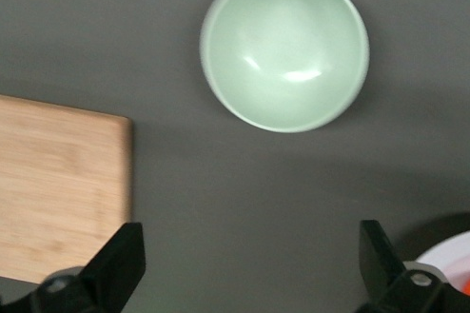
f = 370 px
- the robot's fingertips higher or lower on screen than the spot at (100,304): higher
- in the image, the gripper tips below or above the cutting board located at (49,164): below
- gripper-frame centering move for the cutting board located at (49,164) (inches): left 9.5, down 0.9
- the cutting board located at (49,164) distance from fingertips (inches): 13.4
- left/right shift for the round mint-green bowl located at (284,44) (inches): right 0.7
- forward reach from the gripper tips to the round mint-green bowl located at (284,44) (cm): 19.5
